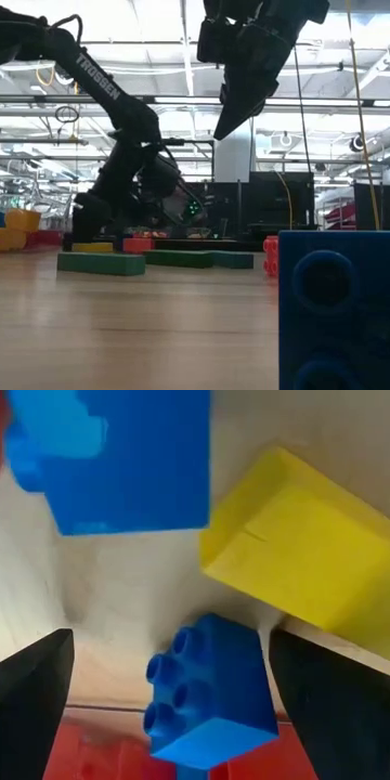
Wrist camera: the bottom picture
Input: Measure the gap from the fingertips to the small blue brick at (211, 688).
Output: approx 26 mm
